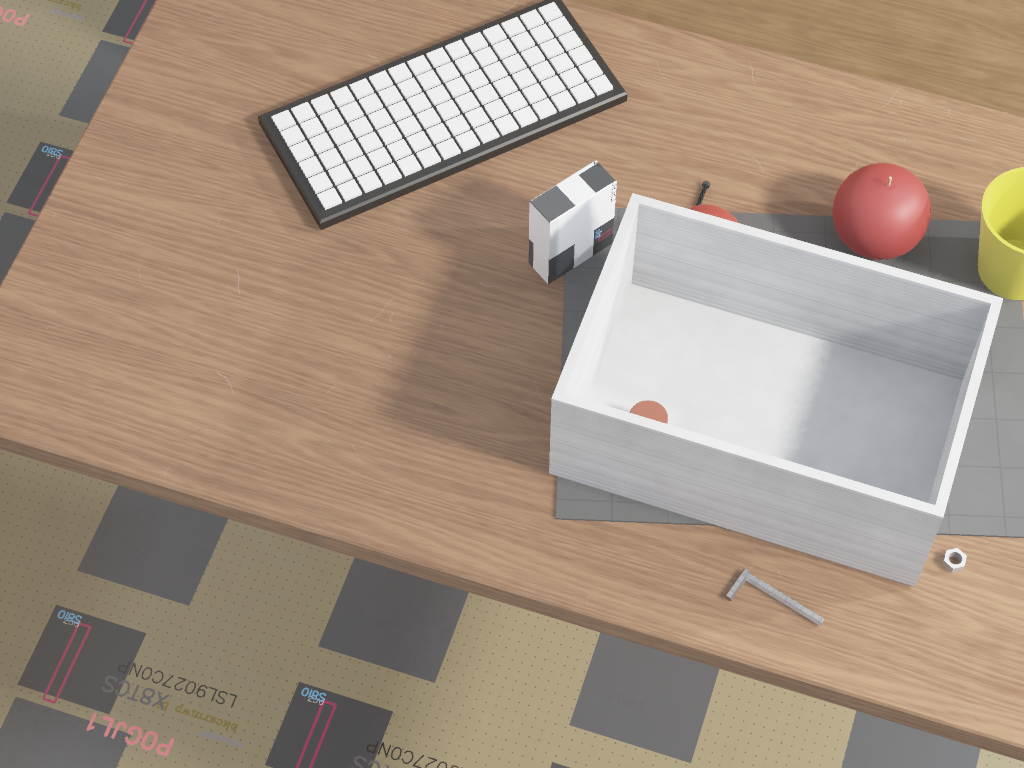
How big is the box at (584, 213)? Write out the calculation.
Real span ≈ 8.5 cm
Endpoints: (529, 249), (615, 193)
Apparent span = √((615 − 529)² + (249 − 193)²) = 103 px
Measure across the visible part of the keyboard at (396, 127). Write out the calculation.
Real span ≈ 30.2 cm
Endpoints: (288, 173), (593, 45)
Apparent span = √((593 − 288)² + (173 − 45)²) = 331 px
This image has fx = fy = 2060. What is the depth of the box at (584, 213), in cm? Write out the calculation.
Depth = focal length × real span / apparent span = 2060 × 8.5 / 103 = 170.0 cm
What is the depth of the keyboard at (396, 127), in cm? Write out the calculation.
Depth = focal length × real span / apparent span = 2060 × 30.2 / 331 = 188.0 cm
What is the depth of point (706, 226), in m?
1.627
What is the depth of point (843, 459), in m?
1.648
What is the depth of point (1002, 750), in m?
1.547
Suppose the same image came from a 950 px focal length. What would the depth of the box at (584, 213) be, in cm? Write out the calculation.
Depth = focal length × real span / apparent span = 950 × 8.5 / 103 = 78.4 cm
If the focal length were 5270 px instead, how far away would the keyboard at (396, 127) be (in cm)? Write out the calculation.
Depth = focal length × real span / apparent span = 5270 × 30.2 / 331 = 480.8 cm
